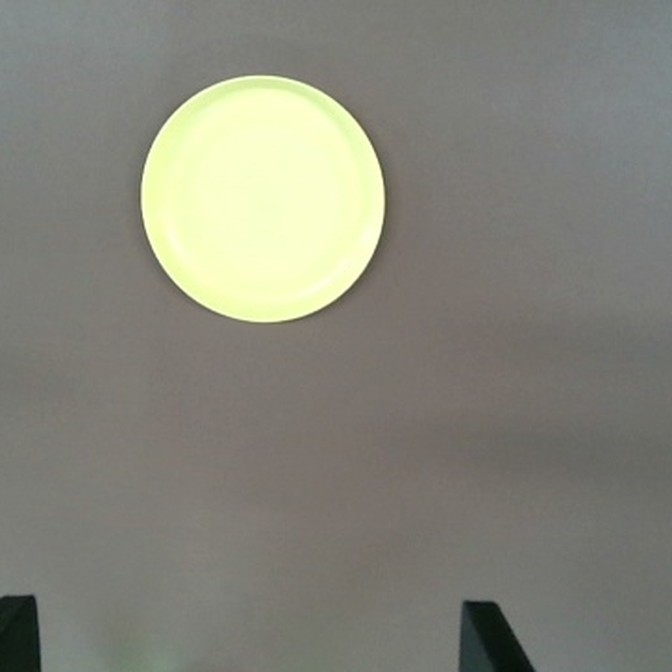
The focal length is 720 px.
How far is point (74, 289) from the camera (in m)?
0.590
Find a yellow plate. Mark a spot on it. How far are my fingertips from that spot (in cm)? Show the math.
Where the fingertips would meet: pixel (257, 619), depth ~ 16.4 cm
Yellow plate: pixel (265, 199), depth ~ 56.1 cm
Forward = object depth - fingertip depth = 56.1 - 16.4 = 39.7 cm
Right of the fingertips ~ -2.0 cm
Down from the fingertips ~ -18.4 cm
Distance = sqrt(forward**2 + right**2 + down**2) = sqrt(39.7**2 + (-2.0)**2 + (-18.4)**2) = 43.8 cm
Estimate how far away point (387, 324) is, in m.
0.595
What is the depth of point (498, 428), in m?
0.622
